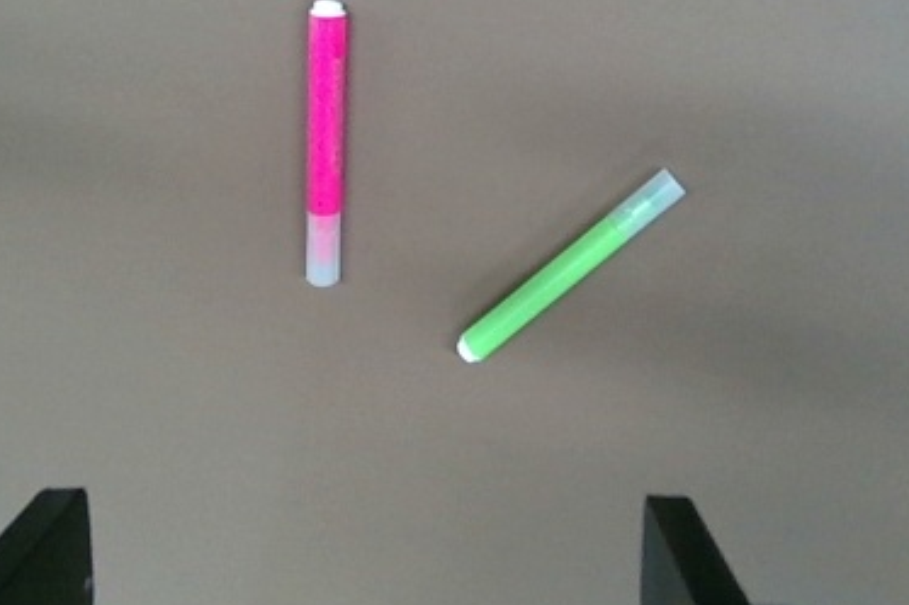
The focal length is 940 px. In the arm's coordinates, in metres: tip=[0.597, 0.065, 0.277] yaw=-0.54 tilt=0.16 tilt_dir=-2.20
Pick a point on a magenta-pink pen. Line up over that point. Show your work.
Magenta-pink pen: at (326, 15)
Going straight down, the gripper lands at: (417, 140)
Gap right in the picture ≈ -0.038 m
Gap up in the picture ≈ 0.059 m
Picture right, in the arm's axes = (cos(yaw), sin(yaw)) = (cos(-0.54), sin(-0.54)) = (0.858, -0.514)
Picture up, in the arm's axes = (-sin(yaw), cos(yaw)) = (0.514, 0.858)
Move = gap right × picture right + gap up × picture up = -0.038 × (0.858, -0.514) + 0.059 × (0.514, 0.858) = (-0.002, 0.070) m
Goal = tip + move = (0.597, 0.065) + (-0.002, 0.070) = (0.595, 0.135) m
Distance to move = √((-0.002)² + 0.070²) = 0.070 m
Lined up already (within 0.02 m)? 0.070 ≥ 0.02, so no
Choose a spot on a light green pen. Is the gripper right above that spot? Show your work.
Light green pen: at (662, 190)
Going straight down, the gripper lands at: (417, 140)
Gap right in the picture ≈ 0.112 m
Gap up in the picture ≈ -0.024 m
Picture right, in the arm's axes = (cos(yaw), sin(yaw)) = (cos(-0.54), sin(-0.54)) = (0.858, -0.514)
Picture up, in the arm's axes = (-sin(yaw), cos(yaw)) = (0.514, 0.858)
Move = gap right × picture right + gap up × picture up = 0.112 × (0.858, -0.514) + (-0.024) × (0.514, 0.858) = (0.084, -0.078) m
Goal = tip + move = (0.597, 0.065) + (0.084, -0.078) = (0.681, -0.013) m
Distance to move = √(0.084² + (-0.078)²) = 0.115 m
Lined up (within 0.02 m)? 0.115 ≥ 0.02, so no
